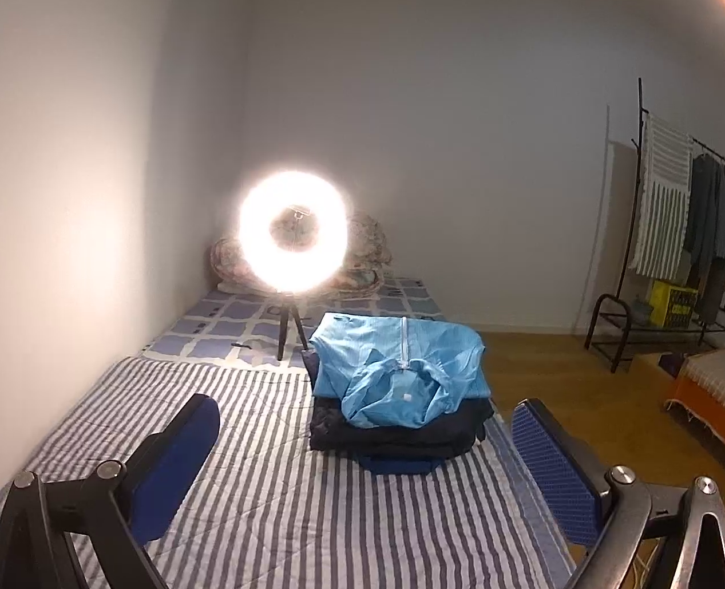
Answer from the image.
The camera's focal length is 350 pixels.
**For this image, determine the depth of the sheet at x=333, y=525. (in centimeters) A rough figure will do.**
44 centimeters

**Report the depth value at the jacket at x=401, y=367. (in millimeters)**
607 millimeters

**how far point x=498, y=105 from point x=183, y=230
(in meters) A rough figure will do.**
1.74 meters

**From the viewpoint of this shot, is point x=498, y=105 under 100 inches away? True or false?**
true

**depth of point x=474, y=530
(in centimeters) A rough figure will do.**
43 centimeters

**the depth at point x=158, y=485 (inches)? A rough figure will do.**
3 inches

